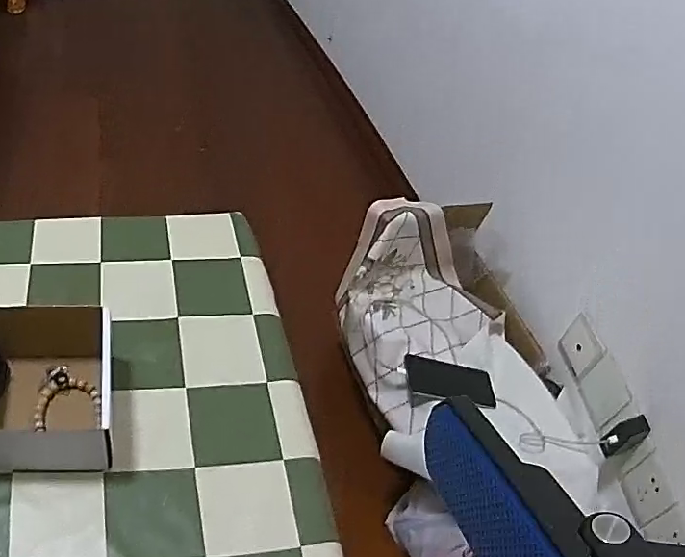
The spot at pixel (528,144) — depth in metres?
0.99 metres

The spot at pixel (668,419) — depth in metres?
0.73 metres

The spot at pixel (362,149) — depth in metres?
1.63 metres

The spot at pixel (260,32) — depth in metres?
2.03 metres

The spot at pixel (373,130) — depth in metres?
1.56 metres

The spot at pixel (258,68) — depth in metres?
1.83 metres

